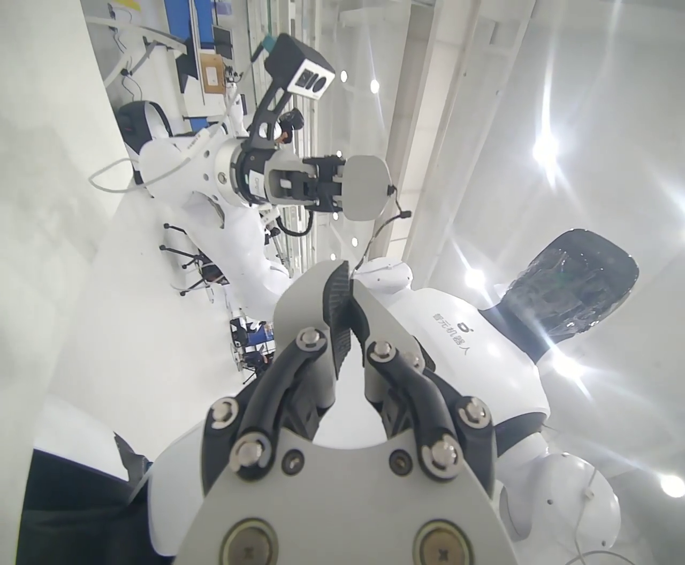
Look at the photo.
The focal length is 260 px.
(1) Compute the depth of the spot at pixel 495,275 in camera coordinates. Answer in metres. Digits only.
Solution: 4.374
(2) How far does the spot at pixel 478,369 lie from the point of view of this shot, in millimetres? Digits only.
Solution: 344
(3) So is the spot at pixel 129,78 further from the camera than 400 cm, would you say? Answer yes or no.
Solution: no
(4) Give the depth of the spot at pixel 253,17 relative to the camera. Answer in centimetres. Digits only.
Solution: 423.8
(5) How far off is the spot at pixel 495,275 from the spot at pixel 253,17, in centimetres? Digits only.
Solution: 627.3
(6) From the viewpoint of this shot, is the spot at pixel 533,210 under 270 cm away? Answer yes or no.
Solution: no
